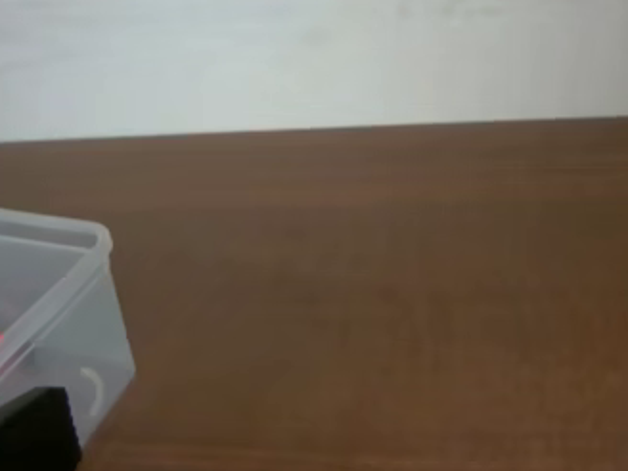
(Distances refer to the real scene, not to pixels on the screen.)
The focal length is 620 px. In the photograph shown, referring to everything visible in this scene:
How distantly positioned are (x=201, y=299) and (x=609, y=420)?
26.8cm

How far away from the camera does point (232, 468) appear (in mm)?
327

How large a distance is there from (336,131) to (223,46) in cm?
14.2

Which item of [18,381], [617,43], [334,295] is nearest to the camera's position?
[18,381]

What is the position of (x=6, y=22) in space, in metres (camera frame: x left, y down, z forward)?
(0.312, -0.219, 0.644)

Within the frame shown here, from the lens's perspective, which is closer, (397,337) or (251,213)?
(397,337)

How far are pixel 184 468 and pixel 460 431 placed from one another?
14.3 centimetres

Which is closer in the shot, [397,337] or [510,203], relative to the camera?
[397,337]

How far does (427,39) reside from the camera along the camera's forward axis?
0.589 m

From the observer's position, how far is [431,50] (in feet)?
1.950

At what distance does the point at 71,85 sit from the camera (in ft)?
2.211

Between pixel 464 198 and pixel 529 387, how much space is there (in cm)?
20.4

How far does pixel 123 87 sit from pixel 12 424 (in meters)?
0.631

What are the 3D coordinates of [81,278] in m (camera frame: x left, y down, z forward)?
(0.112, 0.020, 0.315)

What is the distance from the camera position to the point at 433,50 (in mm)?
594

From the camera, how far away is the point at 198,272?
1.542ft

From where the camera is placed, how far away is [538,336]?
1.223 ft

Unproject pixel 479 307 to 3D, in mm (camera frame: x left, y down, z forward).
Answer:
(-108, 46, 400)

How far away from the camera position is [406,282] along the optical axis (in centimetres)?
43.0

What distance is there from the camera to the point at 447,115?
0.632 meters

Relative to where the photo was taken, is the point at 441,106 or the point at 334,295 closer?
the point at 334,295

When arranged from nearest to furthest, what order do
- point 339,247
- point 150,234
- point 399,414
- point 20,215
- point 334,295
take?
point 399,414, point 20,215, point 334,295, point 339,247, point 150,234

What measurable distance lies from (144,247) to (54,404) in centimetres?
42.2
